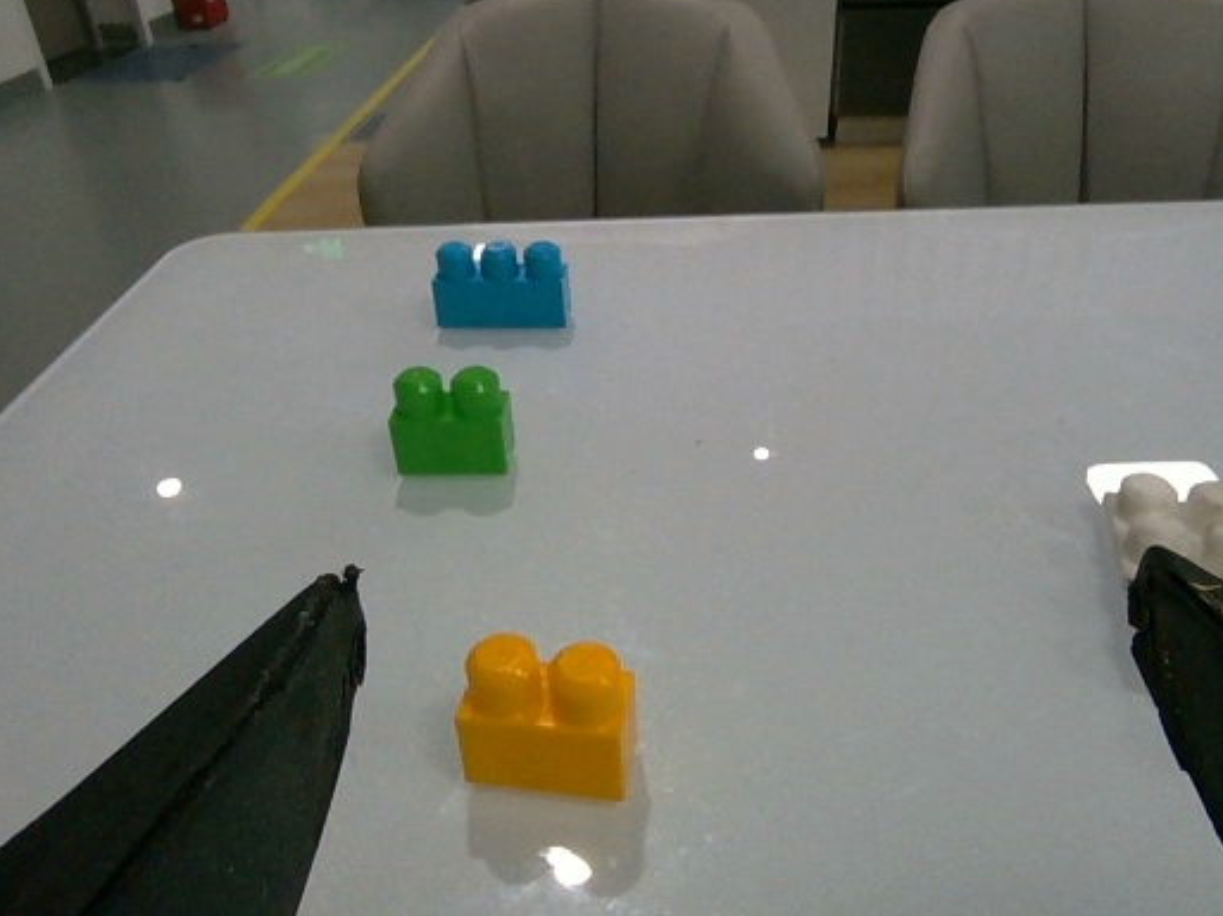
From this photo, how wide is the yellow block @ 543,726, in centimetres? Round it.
I'd estimate 7 cm.
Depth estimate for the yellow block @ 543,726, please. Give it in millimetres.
Depth: 351 mm.
